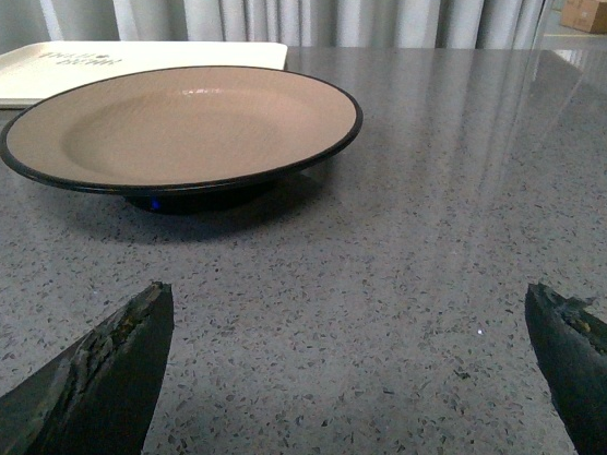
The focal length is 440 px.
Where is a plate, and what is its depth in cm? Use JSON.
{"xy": [182, 124], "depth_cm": 34.2}
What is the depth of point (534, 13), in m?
0.67
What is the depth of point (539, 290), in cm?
9.6
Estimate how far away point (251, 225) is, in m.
0.26
